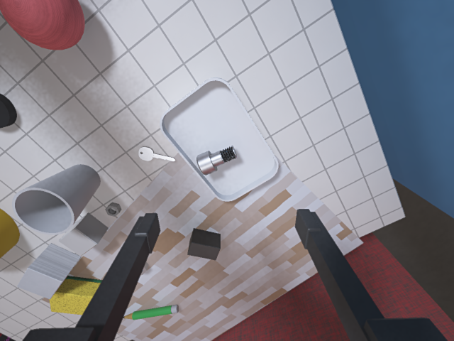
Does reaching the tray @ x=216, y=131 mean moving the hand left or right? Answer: left
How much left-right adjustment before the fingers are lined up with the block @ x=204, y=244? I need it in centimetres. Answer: left: 3.4 cm
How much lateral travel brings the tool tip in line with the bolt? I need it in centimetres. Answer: left: 1.4 cm
